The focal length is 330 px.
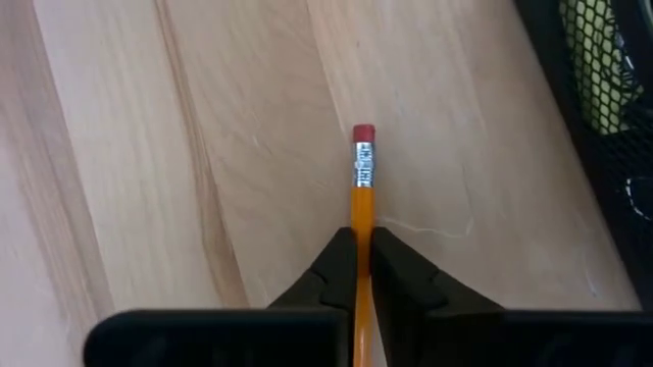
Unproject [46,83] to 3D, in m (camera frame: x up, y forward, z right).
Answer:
(0.023, 0.072, -0.062)

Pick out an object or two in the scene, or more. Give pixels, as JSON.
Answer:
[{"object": "pencil", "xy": [361, 194]}]

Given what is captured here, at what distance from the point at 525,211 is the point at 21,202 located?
0.116m

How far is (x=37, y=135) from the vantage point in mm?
74

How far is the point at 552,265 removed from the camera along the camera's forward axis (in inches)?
3.01

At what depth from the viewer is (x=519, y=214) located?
0.075 m

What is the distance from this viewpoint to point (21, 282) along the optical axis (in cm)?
7.8

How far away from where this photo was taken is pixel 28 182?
0.245 feet

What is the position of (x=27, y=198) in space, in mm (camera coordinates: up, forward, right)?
(-3, 75, -69)

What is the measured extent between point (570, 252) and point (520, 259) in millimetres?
12

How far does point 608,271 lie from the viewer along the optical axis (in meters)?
0.077

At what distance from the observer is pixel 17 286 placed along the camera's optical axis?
7.8 centimetres

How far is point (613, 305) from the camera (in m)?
0.077

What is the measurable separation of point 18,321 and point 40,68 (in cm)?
6.0

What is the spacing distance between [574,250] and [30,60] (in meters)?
0.129
